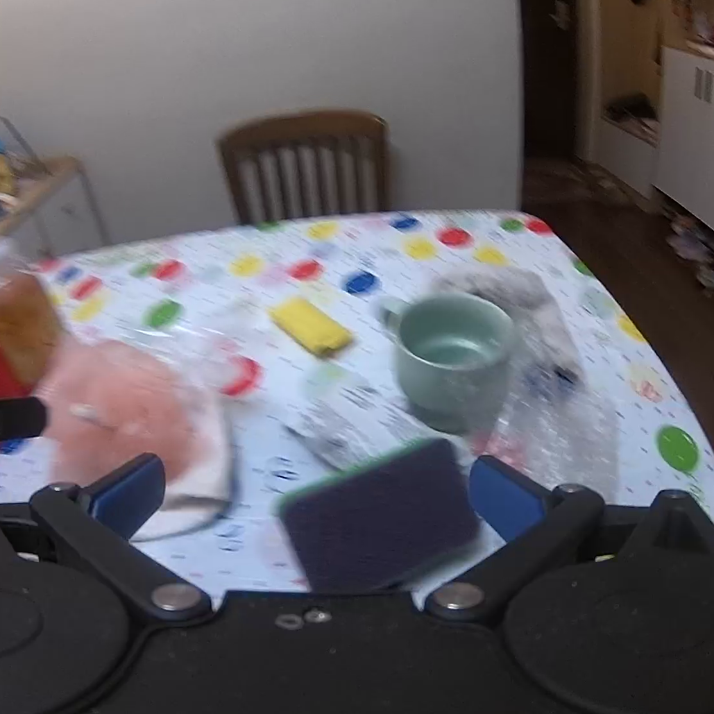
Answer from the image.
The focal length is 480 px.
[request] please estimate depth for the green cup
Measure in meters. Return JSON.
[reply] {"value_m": 0.373}
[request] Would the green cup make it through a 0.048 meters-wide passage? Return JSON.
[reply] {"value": false}
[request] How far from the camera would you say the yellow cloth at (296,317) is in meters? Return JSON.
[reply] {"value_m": 0.466}
